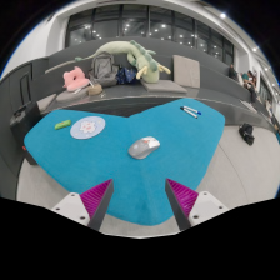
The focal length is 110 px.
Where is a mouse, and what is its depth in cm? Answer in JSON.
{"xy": [144, 148], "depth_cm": 38.6}
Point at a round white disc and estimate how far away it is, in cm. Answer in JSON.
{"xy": [88, 126], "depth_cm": 52.3}
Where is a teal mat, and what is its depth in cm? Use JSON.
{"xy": [119, 169], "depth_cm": 35.4}
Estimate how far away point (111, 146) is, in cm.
43.2
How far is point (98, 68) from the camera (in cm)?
93.9
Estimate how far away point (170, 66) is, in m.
1.22
